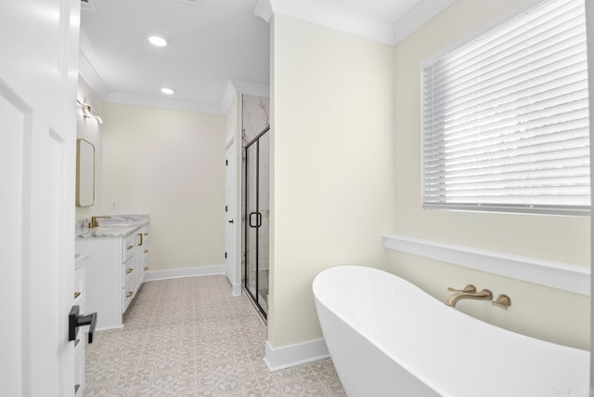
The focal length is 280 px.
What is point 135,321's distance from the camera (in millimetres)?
2660

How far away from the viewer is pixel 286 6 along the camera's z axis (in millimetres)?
1966

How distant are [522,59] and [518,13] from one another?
246 millimetres

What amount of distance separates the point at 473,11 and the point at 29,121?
2233mm

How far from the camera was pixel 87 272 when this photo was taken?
2461 millimetres

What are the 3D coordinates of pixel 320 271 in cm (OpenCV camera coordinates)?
(18, 54, 207)

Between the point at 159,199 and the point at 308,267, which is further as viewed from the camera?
the point at 159,199

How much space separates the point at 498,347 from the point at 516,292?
333 mm

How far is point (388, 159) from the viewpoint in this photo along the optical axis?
2361 mm

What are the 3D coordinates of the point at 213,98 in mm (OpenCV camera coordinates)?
(-1212, -1447, 4004)

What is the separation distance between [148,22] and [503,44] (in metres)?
2.59

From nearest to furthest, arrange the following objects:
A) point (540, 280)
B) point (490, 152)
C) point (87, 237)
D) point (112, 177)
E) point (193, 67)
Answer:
1. point (540, 280)
2. point (490, 152)
3. point (87, 237)
4. point (193, 67)
5. point (112, 177)

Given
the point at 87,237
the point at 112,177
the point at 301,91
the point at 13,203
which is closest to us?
the point at 13,203

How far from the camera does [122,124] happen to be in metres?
3.88

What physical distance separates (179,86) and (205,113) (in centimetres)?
77

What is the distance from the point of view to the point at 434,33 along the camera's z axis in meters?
1.99

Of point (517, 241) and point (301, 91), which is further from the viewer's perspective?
point (301, 91)

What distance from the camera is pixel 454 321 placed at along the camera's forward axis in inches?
59.8

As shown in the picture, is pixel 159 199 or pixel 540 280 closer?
pixel 540 280

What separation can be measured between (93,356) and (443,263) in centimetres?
262

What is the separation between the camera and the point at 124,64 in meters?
3.03

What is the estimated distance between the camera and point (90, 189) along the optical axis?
3.30 m

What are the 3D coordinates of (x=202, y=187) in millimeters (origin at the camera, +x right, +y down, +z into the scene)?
(-1470, -174, 4328)
